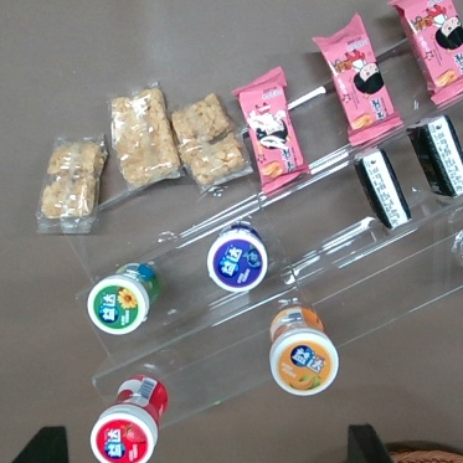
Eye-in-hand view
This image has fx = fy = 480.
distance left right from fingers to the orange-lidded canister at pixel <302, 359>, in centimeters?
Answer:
right: 5.7 cm
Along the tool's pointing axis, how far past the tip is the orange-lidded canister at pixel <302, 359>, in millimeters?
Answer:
226 mm
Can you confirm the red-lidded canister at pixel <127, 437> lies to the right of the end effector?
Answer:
no
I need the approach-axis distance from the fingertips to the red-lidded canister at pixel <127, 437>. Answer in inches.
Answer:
9.2 in
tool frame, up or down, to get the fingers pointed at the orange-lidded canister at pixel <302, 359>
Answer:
down
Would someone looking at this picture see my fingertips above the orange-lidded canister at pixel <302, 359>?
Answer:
no
